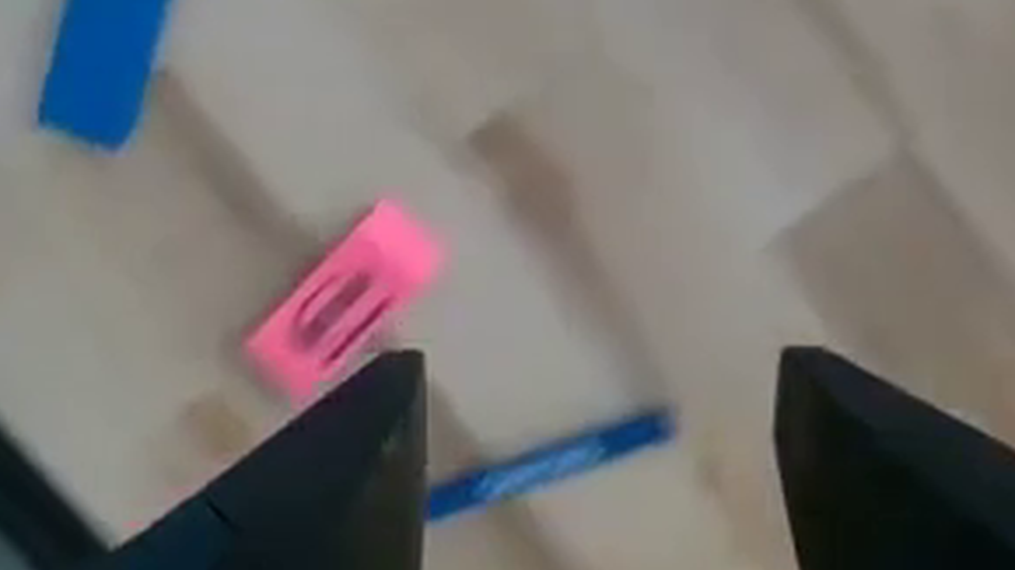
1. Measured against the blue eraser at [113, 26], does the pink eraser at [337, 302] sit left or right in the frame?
right
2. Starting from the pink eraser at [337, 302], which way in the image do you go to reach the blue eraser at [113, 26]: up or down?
up
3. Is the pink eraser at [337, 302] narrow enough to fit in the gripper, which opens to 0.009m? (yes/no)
no
